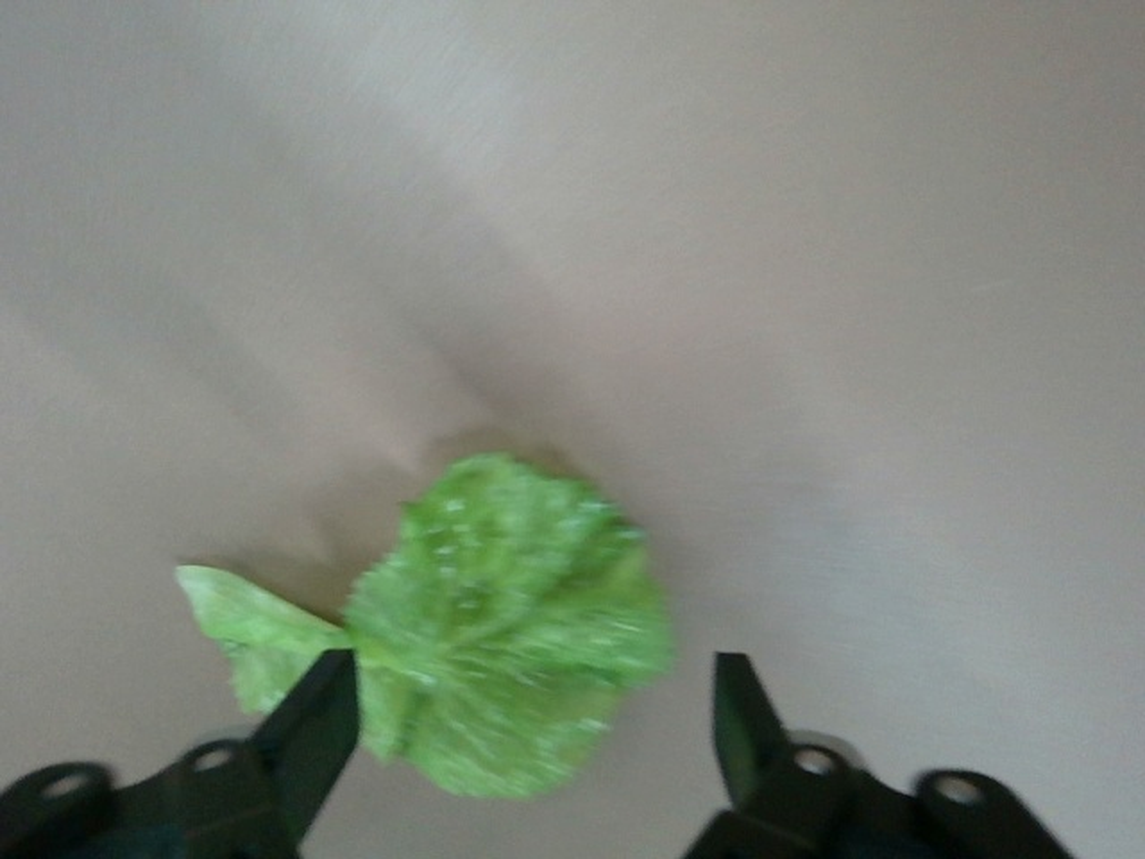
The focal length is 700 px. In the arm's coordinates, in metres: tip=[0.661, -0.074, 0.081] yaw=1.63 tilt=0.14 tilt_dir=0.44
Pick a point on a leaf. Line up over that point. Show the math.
Leaf: at (485, 627)
Going straight down, the gripper lands at: (536, 572)
Error right in the picture ≈ -0.018 m
Error up in the picture ≈ -0.021 m
Picture right, in the arm's axes = (cos(yaw), sin(yaw)) = (cos(1.63), sin(1.63)) = (-0.059, 0.998)
Picture up, in the arm's axes = (-sin(yaw), cos(yaw)) = (-0.998, -0.059)
Move = error right × picture right + error up × picture up = -0.018 × (-0.059, 0.998) + (-0.021) × (-0.998, -0.059) = (0.022, -0.017) m
Target = tip + move = (0.661, -0.074) + (0.022, -0.017) = (0.683, -0.091) m
Length of the move = √(0.022² + (-0.017)²) = 0.028 m
Already lined up (within 0.02 m)? 0.028 ≥ 0.02, so no
